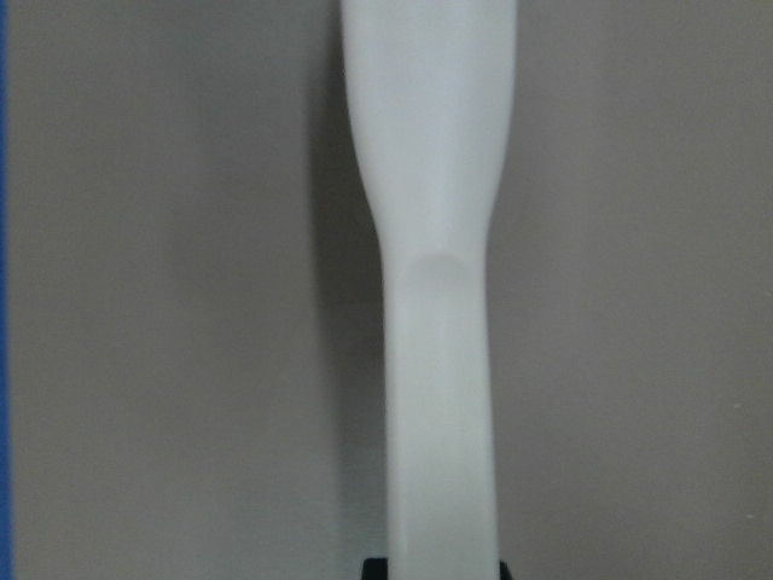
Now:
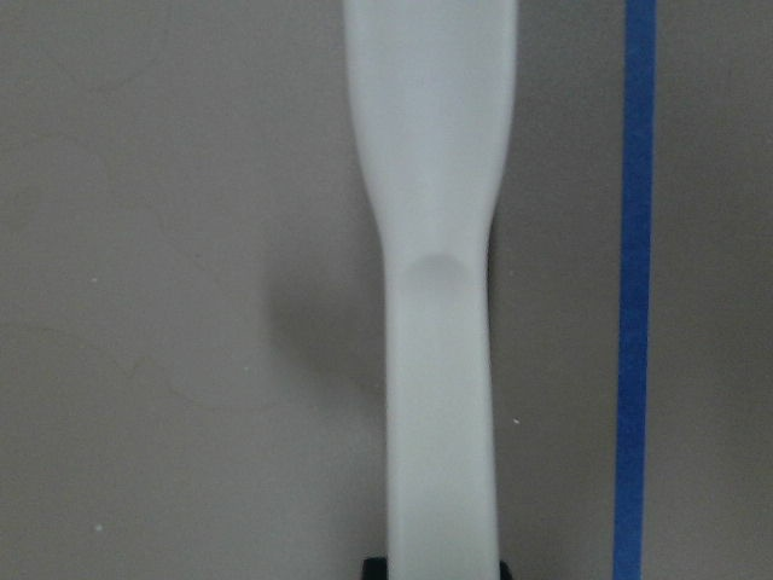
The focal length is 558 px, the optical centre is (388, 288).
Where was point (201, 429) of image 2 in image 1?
[537, 527]
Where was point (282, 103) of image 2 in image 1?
[631, 285]
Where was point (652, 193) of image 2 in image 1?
out of view
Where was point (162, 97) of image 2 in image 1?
[536, 273]
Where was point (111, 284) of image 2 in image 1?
hidden
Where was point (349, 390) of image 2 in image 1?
[655, 495]
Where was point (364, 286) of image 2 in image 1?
[675, 421]
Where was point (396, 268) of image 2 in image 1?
moved
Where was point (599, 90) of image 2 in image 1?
out of view
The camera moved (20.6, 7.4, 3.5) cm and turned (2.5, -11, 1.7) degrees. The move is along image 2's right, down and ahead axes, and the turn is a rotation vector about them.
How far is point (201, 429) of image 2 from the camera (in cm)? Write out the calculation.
Match in image 1: (537, 527)
Lens distortion: small
Corrected for the turn = (537, 527) rotated by (-2.5, 11, -1.7) degrees = (673, 570)
Parallax in x = 673 - 201 = 472 px
Pixels from centre = 673 - 388 = 285 px
Depth = (focal length · move right - pixels from centre · move ahead) / parallax = (558 · 20.6 - 285 · 3.5) / 472 = (11494.8 - 997.5) / 472 = 10497.3 / 472 = 22.2 cm
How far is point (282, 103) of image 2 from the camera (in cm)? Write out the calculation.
Match in image 1: (631, 285)
Lens distortion: small
Corrected for the turn = (631, 285) rotated by (-2.5, 11, -1.7) degrees = (772, 301)
Parallax in x = 772 - 282 = 490 px
Pixels from centre = 772 - 388 = 384 px
Depth = (focal length · move right - pixels from centre · move ahead) / parallax = (558 · 20.6 - 384 · 3.5) / 490 = (11494.8 - 1344) / 490 = 10150.8 / 490 = 20.7 cm
